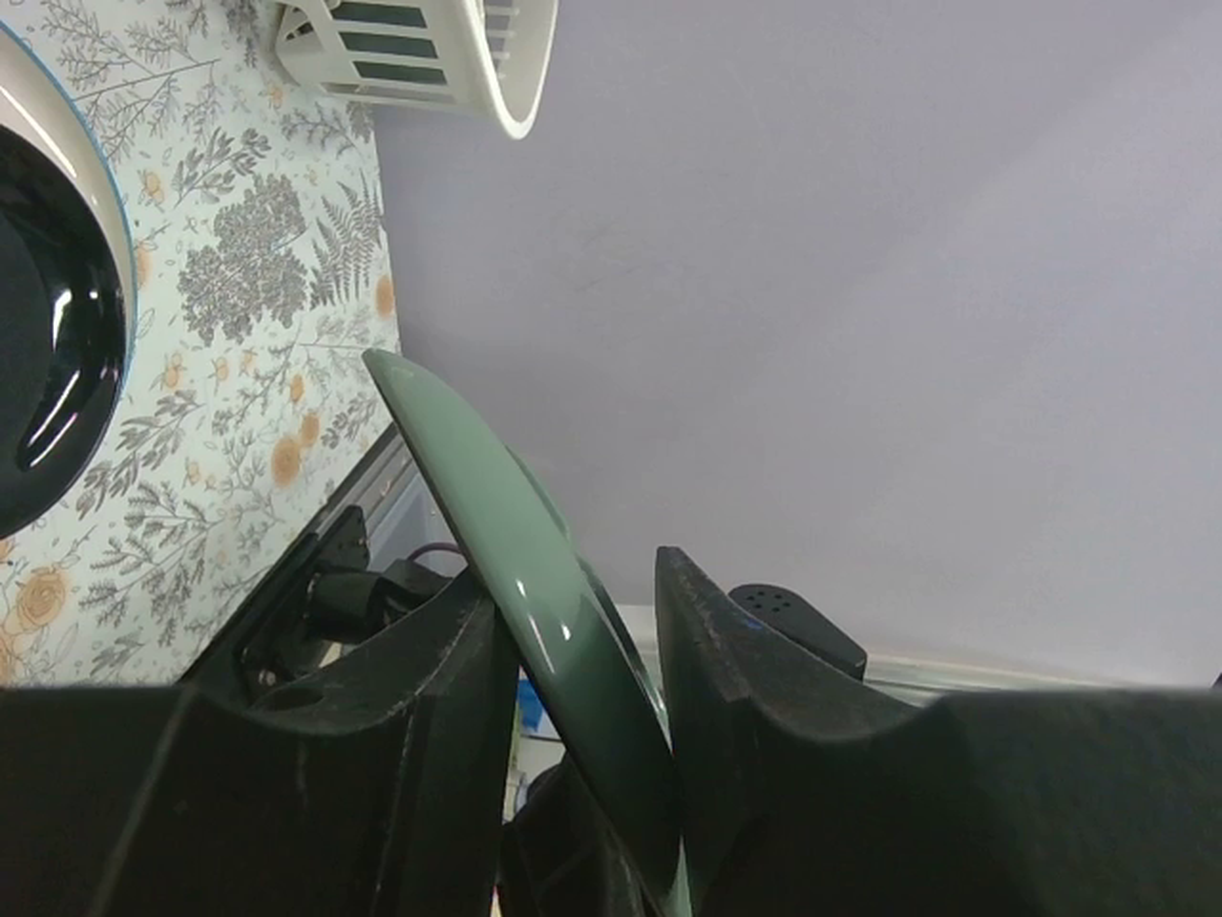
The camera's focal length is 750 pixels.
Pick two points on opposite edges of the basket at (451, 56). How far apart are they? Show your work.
True size ~ 18.7 cm
Edge pixels: (287, 69), (545, 69)
Apparent size = 545 - 287 = 258 px
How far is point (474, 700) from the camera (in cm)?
7.2
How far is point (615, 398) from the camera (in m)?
0.796
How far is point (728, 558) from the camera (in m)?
0.877
